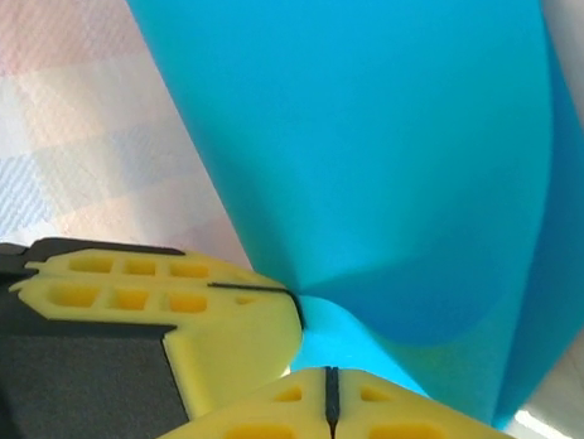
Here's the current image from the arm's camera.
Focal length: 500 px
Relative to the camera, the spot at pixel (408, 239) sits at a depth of 9.4 cm.
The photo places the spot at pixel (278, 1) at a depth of 9.8 cm.
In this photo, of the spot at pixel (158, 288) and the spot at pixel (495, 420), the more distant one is the spot at pixel (158, 288).
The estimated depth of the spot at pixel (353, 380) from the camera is 8.4 cm.
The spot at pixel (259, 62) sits 10.9 cm from the camera.
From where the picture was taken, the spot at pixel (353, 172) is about 9.9 cm away.
